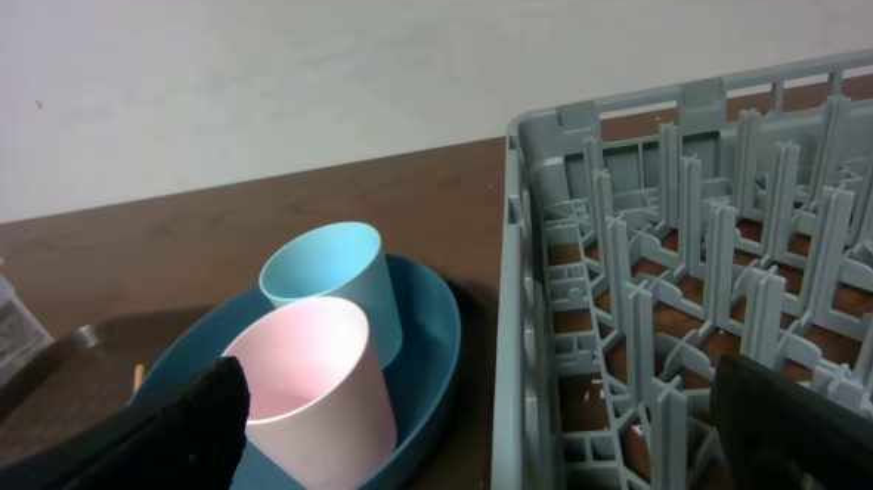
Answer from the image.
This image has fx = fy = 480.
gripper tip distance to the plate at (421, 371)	0.223 meters
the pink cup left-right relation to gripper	left
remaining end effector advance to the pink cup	0.072 meters
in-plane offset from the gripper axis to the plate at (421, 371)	0.031 meters left, 0.143 meters down
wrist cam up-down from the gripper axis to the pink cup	0.086 meters down
